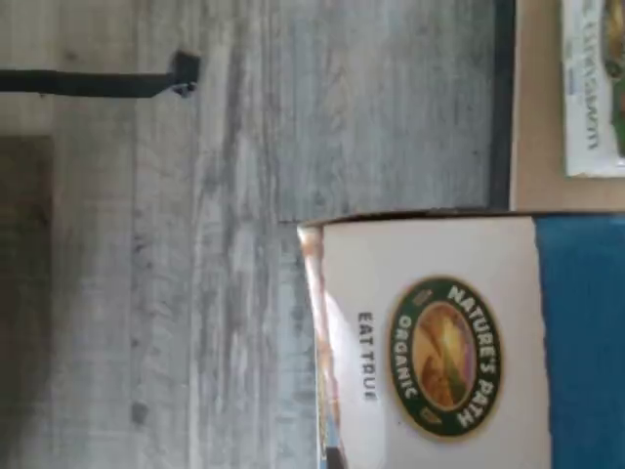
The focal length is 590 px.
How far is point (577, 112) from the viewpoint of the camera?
33.8 centimetres

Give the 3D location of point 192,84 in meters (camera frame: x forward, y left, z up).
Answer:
(0.469, 0.102, 0.127)

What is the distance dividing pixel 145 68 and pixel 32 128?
10.5cm

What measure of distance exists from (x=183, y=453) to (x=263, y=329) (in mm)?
117

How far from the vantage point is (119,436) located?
0.472 metres

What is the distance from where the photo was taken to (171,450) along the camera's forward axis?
46.8 cm

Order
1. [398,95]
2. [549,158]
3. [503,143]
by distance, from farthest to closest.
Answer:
[398,95] → [503,143] → [549,158]

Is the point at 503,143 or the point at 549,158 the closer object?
the point at 549,158

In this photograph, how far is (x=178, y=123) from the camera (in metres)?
0.470

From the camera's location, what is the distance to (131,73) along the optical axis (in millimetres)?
474

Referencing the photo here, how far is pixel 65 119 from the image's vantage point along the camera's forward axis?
47.8cm

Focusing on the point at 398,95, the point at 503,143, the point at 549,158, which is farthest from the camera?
the point at 398,95

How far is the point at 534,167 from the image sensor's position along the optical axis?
0.370 meters

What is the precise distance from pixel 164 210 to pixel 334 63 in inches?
6.98

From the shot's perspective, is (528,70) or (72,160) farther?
(72,160)

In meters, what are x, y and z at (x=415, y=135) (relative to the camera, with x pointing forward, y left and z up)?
(0.454, -0.073, 0.085)

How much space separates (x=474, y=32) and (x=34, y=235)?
38.2 cm

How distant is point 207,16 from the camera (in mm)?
468

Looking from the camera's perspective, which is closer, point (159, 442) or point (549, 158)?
point (549, 158)

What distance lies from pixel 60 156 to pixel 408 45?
0.291 meters

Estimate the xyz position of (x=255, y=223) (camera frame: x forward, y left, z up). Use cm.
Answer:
(46.3, 5.2, 1.7)

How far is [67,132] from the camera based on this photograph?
0.478 meters

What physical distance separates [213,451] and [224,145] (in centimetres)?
24.1
